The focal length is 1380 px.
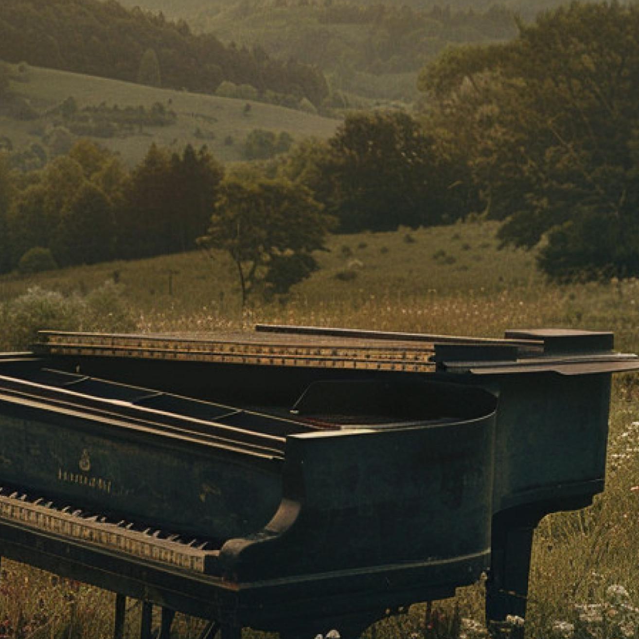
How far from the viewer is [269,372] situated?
6248mm

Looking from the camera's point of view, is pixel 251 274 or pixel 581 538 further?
pixel 251 274

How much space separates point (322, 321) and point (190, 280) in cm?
2280

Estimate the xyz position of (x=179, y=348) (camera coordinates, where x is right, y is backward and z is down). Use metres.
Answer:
(-0.62, -6.08, 0.13)

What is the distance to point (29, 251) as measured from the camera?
69886 millimetres

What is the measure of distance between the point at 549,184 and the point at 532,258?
3.03 metres

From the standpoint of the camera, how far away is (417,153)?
61265 millimetres

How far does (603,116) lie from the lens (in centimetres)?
4784

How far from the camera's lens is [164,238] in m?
68.3

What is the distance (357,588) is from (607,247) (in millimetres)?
41953

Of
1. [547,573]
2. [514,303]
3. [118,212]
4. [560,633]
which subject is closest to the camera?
[560,633]

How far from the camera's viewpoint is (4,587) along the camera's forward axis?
728 centimetres

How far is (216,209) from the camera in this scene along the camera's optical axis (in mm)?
44742

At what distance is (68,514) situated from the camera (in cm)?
492

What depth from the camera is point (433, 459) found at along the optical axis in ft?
15.5

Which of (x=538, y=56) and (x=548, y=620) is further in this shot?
(x=538, y=56)

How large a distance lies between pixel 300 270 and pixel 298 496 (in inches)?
1523

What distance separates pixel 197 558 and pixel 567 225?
42.1m

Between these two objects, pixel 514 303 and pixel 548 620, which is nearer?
pixel 548 620

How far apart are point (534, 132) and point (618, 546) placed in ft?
133

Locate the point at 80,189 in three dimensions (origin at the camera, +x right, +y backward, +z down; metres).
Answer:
(-12.38, -70.63, -6.73)

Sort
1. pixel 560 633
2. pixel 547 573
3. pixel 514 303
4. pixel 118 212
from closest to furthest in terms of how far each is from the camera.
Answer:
pixel 560 633 → pixel 547 573 → pixel 514 303 → pixel 118 212

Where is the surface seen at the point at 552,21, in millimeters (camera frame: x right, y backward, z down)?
(7981, -47637, -10234)
